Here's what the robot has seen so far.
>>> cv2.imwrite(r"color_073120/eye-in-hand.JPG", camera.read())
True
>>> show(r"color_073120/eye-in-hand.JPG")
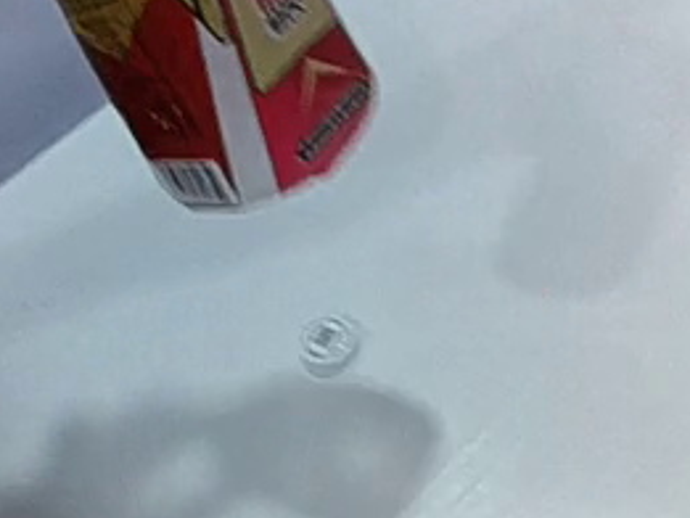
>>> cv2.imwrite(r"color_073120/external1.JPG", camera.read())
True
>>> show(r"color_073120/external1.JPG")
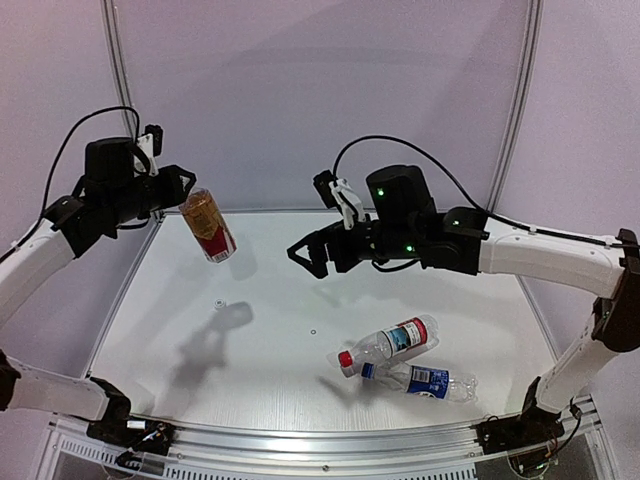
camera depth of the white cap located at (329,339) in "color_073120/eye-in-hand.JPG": 479 millimetres
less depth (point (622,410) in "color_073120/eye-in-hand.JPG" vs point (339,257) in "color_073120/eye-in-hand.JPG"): point (622,410) in "color_073120/eye-in-hand.JPG"
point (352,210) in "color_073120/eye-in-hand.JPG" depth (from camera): 528 millimetres
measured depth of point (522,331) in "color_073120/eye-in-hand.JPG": 448 millimetres
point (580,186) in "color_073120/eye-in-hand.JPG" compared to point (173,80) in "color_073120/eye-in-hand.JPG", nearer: point (173,80) in "color_073120/eye-in-hand.JPG"
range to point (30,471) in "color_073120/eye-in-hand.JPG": 478 millimetres
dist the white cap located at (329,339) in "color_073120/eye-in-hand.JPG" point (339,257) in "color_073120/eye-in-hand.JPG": 53 millimetres
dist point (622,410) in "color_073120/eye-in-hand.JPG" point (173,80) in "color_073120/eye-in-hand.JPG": 265 millimetres
